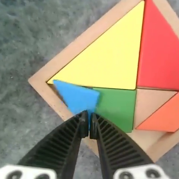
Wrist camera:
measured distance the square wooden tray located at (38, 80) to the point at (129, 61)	3 inches
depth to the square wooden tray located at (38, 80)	5 inches
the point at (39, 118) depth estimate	6 inches
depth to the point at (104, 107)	5 inches
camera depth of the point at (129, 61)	5 inches
